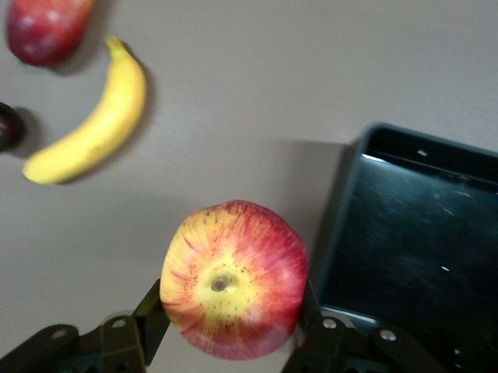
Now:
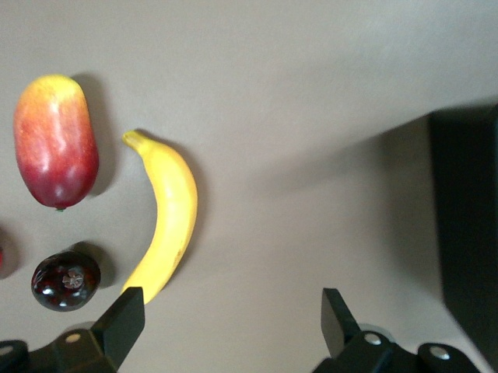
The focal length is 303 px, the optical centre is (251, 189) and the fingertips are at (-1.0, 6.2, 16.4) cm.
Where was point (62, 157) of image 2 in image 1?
[49, 19]
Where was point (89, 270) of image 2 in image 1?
[13, 126]
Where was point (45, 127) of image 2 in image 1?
out of view
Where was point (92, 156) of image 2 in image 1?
[74, 36]
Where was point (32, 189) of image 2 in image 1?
[8, 31]
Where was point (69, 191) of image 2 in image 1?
[38, 51]
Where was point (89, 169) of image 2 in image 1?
[66, 44]
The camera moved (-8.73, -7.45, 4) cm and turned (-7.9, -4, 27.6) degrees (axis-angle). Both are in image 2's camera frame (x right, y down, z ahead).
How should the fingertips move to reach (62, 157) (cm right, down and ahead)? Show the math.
Same point in image 1: (49, 19)
Lens distortion: small
Without the rotation = (49, 19) rotated by (7.9, 4, -27.6) degrees = (1, 86)
Disparity in y = 86 - 157 = -71 px
Pixels from centre = 86 - 189 = -103 px
Depth = (focal length * move down - pixels from centre * move ahead) / disparity = (303 * (-7.45) - (-103) * 4) / (-71) = (-2257.35 - (-412)) / (-71) = -1845.35 / (-71) = 26.0 cm
Right of the camera ≈ -16.4 cm
Down from the camera ≈ -2.8 cm
From the fingertips = (right, down, depth) - fingertips = (-16.4, -2.8, 26.0) - (-1.0, 6.2, 16.4) = (-15.4, -9.0, 9.6) cm
Between the fingers? no
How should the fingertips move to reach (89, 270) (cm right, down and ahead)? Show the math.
Same point in image 1: (13, 126)
Lens distortion: small
Without the rotation = (13, 126) rotated by (7.9, 4, -27.6) degrees = (31, 197)
Disparity in y = 197 - 270 = -73 px
Pixels from centre = 197 - 189 = 8 px
Depth = (focal length * move down - pixels from centre * move ahead) / disparity = (303 * (-7.45) - 8 * 4) / (-73) = (-2257.35 - 32) / (-73) = -2289.35 / (-73) = 31.4 cm
Right of the camera ≈ -17.0 cm
Down from the camera ≈ 8.5 cm
From the fingertips = (right, down, depth) - fingertips = (-17.0, 8.5, 31.4) - (-1.0, 6.2, 16.4) = (-16.0, 2.3, 15.0) cm
Between the fingers? no
